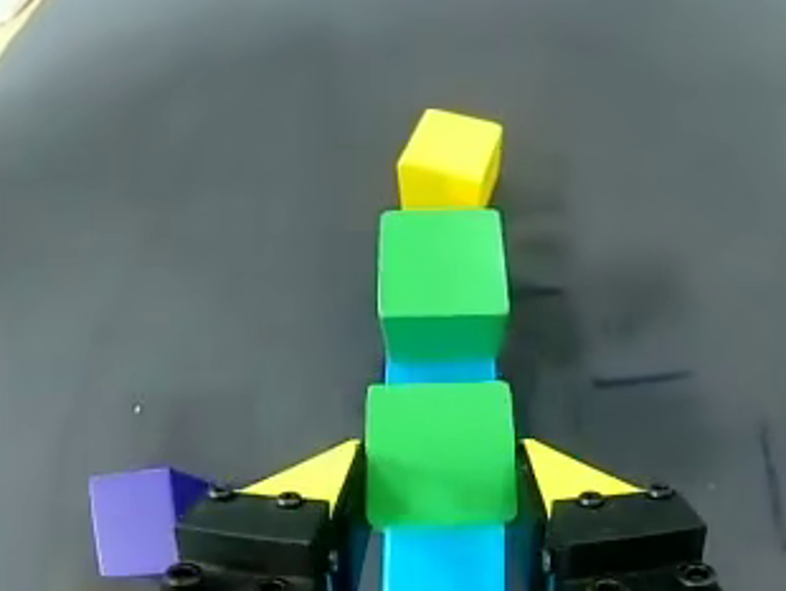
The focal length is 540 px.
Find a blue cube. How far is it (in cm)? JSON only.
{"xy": [439, 569], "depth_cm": 11.4}
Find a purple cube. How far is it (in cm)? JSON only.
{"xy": [135, 506], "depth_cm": 11.6}
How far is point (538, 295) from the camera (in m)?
0.189
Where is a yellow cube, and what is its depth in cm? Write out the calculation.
Position in the image: (452, 155)
Edges: (401, 158), (498, 158)
Size in pixels = 498 - 401 = 97 px
Physical size: about 3.3 cm
Distance from the camera = focal length * physical size / size in pixels = 540 * 3.3 / 97 = 18.4 cm
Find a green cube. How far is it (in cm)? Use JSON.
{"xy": [439, 442], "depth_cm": 9.6}
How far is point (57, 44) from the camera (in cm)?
28.5
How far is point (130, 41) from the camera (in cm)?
27.7
